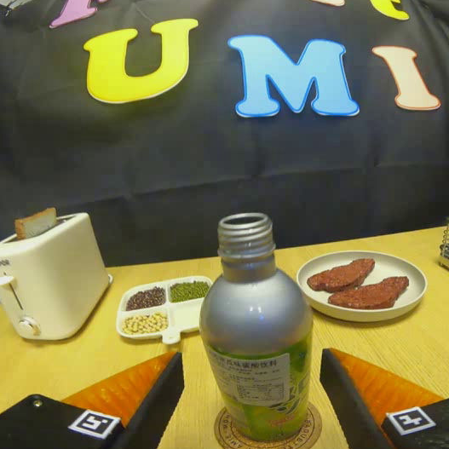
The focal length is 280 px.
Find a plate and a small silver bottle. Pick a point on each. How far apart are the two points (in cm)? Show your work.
Plate: at (390, 267), depth ~ 42.0 cm
Small silver bottle: at (257, 313), depth ~ 11.1 cm
Offset across the image ~ 22.4 cm
Depth offset = 42.0 - 11.1 = 30.9 cm
Distance = sqrt(offset across the image**2 + depth offset**2) = sqrt(22.4**2 + 30.9**2) = 38.2 cm
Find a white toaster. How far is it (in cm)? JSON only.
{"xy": [49, 275], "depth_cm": 27.7}
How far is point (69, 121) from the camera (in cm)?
49.5
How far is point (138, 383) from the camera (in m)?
0.101
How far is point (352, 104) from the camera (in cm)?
61.3
